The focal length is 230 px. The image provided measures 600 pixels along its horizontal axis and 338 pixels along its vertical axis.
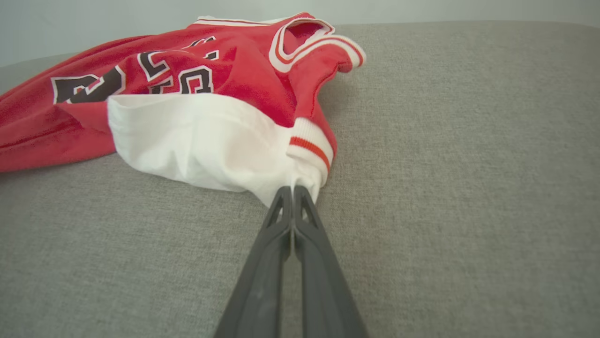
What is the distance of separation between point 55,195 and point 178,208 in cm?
9.4

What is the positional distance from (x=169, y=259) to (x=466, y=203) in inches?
5.87

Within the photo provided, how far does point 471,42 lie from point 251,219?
24.6 cm

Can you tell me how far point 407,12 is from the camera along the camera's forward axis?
0.360 metres

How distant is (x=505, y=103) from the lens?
5.84 inches

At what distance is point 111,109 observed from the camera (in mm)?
113

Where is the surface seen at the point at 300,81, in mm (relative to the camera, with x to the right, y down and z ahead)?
(1, -50, 133)

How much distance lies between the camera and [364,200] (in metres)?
0.118

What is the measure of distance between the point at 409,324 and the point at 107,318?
133mm

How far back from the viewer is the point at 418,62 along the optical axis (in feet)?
0.609

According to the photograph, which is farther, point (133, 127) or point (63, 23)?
point (63, 23)

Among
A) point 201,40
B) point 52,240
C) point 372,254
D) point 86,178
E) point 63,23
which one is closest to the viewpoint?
point 372,254

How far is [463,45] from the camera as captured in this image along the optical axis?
0.199 meters

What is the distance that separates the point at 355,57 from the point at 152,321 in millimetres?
171

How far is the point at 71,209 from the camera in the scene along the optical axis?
0.136 m

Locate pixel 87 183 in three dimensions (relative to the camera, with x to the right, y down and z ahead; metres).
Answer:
(-0.137, 0.010, 0.145)

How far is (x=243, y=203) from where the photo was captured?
0.125 metres

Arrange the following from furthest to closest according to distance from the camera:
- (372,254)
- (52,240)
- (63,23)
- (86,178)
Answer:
(63,23) > (86,178) > (52,240) > (372,254)

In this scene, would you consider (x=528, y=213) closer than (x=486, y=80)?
Yes

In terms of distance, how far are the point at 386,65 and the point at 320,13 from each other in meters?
0.268

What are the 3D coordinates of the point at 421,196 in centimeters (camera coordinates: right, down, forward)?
(6.2, 1.5, 11.6)

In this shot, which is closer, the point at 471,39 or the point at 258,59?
the point at 258,59

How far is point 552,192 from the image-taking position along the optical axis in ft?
0.361
